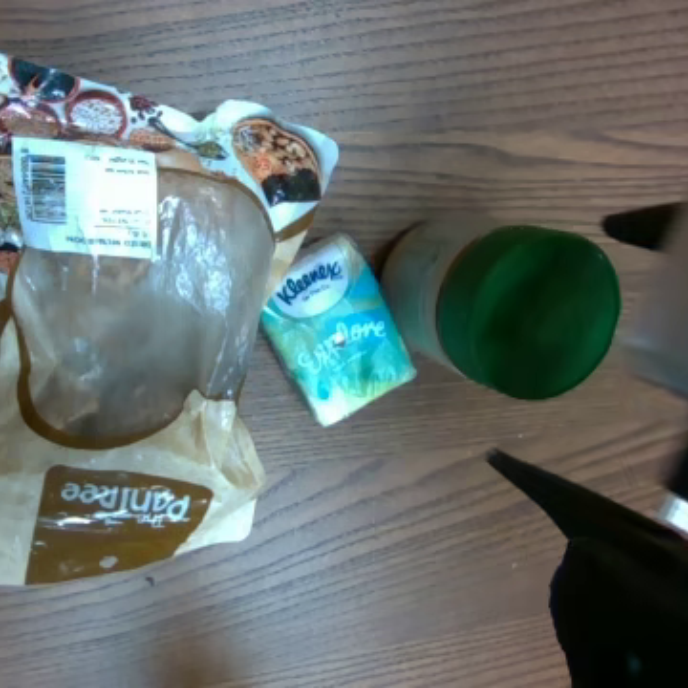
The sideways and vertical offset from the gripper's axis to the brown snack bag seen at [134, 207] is 4.3 cm left and 1.9 cm up.
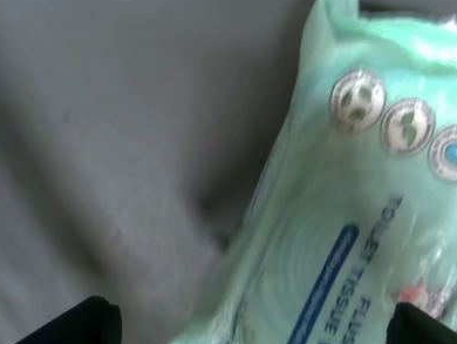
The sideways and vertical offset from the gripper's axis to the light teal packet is 4.5 cm right and 4.3 cm up.
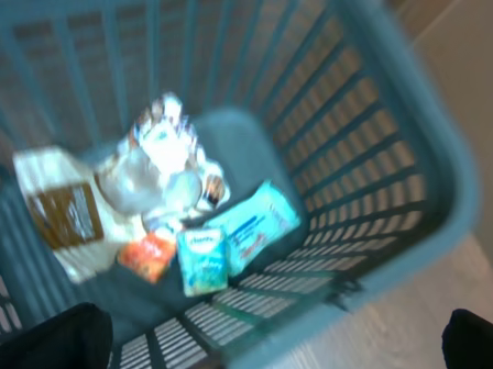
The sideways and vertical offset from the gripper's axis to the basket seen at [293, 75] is 2.1 cm right and 2.0 cm up.
